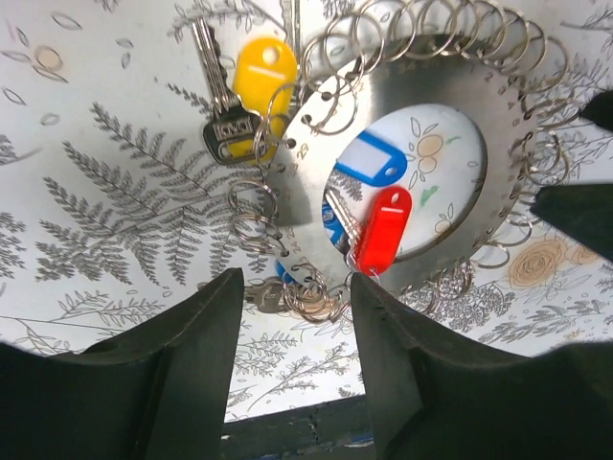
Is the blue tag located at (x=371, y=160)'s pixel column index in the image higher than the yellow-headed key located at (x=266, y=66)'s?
yes
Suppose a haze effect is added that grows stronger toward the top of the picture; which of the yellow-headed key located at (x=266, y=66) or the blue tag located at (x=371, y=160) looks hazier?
the yellow-headed key
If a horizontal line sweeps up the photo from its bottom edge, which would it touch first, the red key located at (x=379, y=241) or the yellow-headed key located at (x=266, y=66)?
the red key
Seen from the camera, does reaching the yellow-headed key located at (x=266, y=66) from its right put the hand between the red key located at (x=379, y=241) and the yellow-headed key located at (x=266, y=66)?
yes
